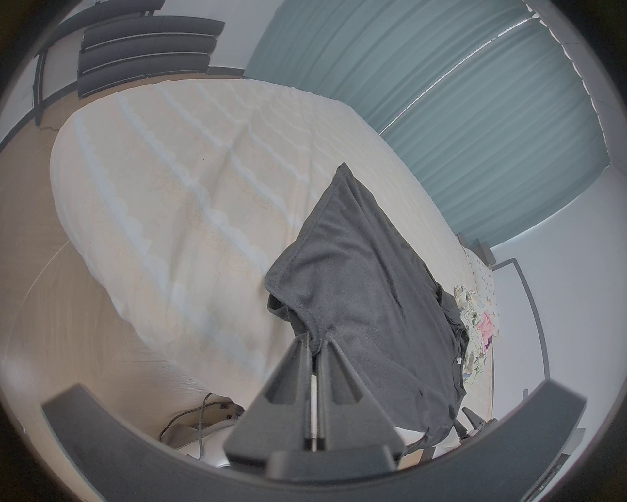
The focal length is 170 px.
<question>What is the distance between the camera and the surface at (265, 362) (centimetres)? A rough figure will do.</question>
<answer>about 13 cm</answer>
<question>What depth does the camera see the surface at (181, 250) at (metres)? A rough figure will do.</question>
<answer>about 0.12 m</answer>
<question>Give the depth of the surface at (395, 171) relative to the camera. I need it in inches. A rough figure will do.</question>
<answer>about 28 in</answer>
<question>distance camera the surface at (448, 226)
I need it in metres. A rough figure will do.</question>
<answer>about 1.11 m</answer>
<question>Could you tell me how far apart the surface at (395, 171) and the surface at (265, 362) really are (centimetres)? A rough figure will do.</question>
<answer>about 86 cm</answer>
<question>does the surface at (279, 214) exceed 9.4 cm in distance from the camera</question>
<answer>yes</answer>
